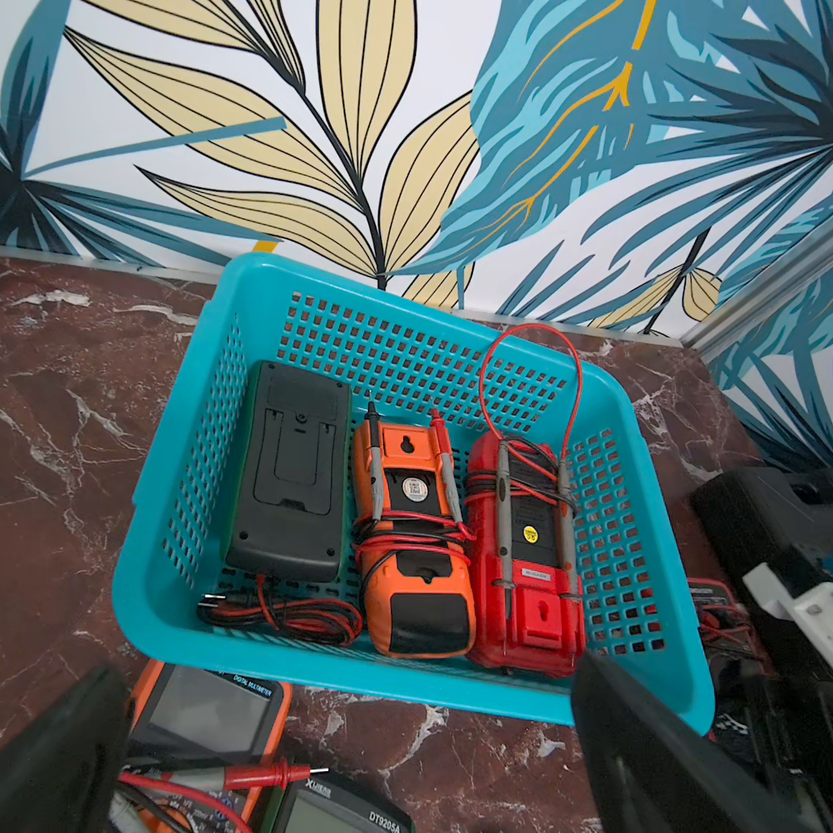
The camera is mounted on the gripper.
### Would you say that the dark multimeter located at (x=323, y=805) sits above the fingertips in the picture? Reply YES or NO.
NO.

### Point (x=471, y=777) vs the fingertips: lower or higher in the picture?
Point (x=471, y=777) is lower in the picture.

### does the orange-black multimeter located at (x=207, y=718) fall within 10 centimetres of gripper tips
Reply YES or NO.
NO

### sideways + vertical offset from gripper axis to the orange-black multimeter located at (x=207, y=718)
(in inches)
It's 3.1 inches to the left and 6.4 inches down.

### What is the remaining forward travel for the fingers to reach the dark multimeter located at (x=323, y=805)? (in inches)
About 3.1 inches along the axis.

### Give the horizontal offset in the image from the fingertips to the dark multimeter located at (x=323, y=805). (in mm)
16 millimetres to the left, more or less.

